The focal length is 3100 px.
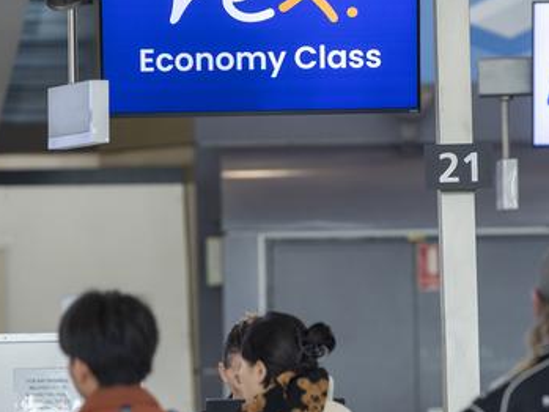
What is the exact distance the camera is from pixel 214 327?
18281 mm

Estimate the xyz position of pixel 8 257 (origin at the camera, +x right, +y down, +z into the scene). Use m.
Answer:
(-1.64, 0.32, 19.13)

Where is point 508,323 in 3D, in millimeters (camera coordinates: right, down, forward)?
(1312, 656, 17324)

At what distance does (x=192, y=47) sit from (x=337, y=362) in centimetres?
625

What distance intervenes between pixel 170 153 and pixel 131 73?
746 centimetres

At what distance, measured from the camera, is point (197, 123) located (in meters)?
17.6

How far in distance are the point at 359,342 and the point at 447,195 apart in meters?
6.59

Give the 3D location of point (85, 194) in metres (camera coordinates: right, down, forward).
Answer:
(-1.16, -0.07, 19.06)

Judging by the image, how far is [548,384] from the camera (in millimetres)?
5921

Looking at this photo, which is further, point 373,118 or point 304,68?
point 373,118

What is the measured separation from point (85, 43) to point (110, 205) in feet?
4.87

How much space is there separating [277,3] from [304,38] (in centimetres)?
16

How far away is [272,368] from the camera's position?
768 cm

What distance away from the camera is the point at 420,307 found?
57.1ft

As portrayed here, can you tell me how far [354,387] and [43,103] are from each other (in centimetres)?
388

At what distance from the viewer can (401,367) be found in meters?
17.2

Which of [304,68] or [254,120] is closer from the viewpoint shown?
[304,68]

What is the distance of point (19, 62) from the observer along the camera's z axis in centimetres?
2032

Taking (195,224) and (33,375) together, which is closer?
(33,375)

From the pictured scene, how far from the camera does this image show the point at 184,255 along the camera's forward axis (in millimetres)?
18967

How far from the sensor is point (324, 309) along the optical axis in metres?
17.4
